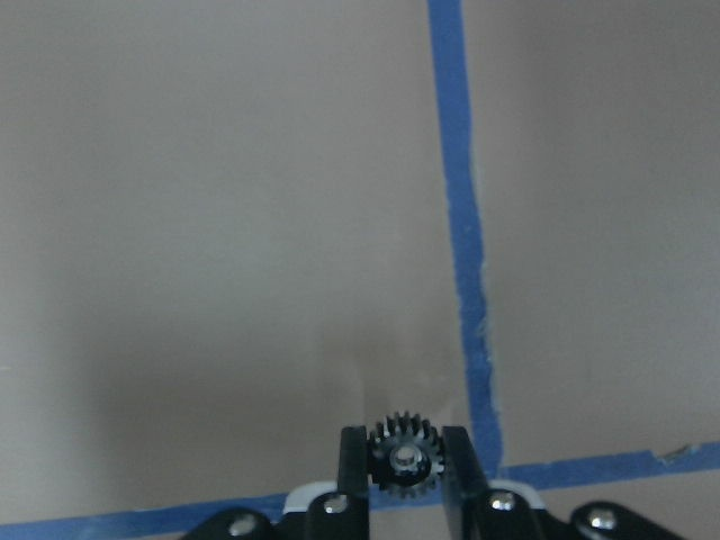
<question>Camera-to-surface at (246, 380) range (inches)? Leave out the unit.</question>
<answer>6.7</answer>
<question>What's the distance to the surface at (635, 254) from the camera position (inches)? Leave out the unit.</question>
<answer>6.4</answer>
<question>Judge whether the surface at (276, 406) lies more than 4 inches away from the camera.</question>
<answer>yes</answer>
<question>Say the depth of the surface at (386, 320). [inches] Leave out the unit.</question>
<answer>6.6</answer>
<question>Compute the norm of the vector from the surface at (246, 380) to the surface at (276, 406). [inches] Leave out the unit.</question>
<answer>0.5</answer>
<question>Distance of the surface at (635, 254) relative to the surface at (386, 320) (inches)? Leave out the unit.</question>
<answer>3.1</answer>
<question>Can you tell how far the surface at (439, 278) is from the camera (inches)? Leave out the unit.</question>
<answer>6.5</answer>
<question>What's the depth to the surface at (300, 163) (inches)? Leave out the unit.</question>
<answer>6.2</answer>
